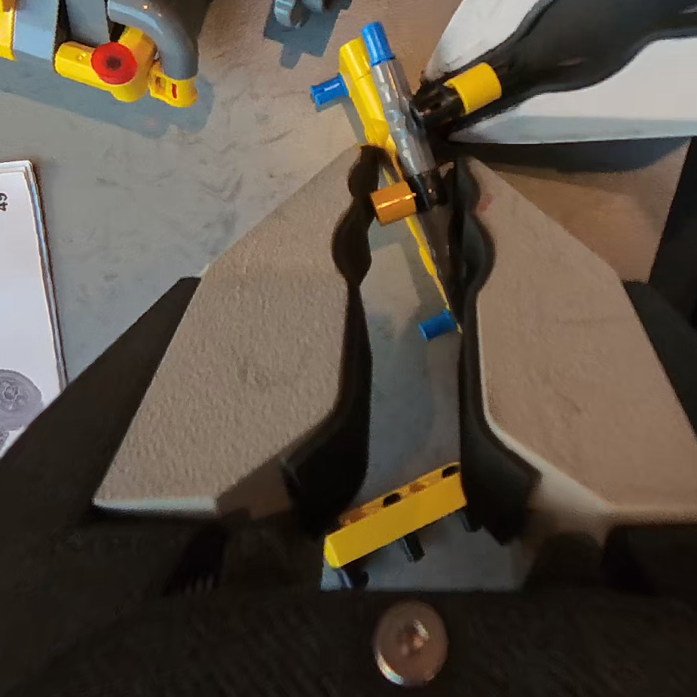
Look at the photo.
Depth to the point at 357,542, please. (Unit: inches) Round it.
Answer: 6 inches.
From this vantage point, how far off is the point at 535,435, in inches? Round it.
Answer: 3 inches.
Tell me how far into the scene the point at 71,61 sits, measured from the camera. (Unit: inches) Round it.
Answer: 5 inches.
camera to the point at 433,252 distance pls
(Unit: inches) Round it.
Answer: 5 inches.
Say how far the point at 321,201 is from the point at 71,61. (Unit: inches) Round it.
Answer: 2 inches.
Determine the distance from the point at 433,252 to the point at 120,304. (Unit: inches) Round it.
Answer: 3 inches.
